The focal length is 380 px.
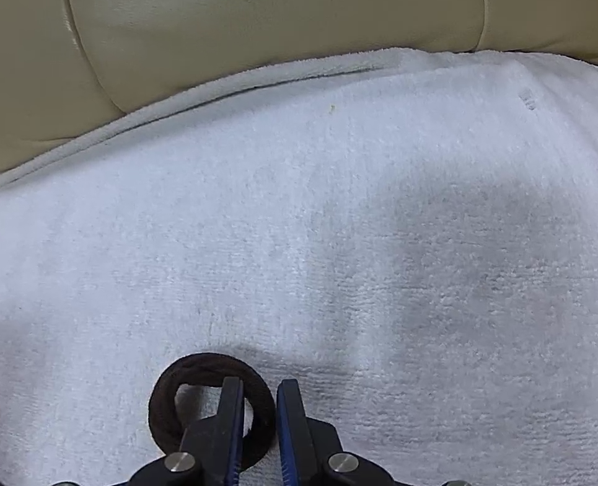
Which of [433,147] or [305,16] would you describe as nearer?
[433,147]

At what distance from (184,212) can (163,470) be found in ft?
0.44

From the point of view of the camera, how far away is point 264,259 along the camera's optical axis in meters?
0.16

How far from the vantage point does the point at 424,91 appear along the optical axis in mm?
200

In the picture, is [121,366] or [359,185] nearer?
[121,366]

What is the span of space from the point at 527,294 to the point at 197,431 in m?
0.12

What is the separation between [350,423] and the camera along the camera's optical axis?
0.377ft

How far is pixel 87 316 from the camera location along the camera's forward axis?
0.522 ft

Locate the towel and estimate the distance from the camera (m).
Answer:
[373,256], 0.147 m

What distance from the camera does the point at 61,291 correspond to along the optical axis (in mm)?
173

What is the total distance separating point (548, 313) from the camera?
0.12 meters

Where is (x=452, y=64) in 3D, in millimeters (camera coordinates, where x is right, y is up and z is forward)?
(102, 118, 216)

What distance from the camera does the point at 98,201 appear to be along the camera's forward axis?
8.17 inches

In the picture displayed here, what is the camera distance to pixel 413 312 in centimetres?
13.2

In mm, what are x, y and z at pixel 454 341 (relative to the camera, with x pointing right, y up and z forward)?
(55, -33, 122)

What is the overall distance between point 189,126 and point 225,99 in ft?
0.10

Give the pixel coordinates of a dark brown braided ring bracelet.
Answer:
(181, 380)

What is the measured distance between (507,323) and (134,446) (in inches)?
5.76

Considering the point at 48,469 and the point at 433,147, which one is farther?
the point at 433,147
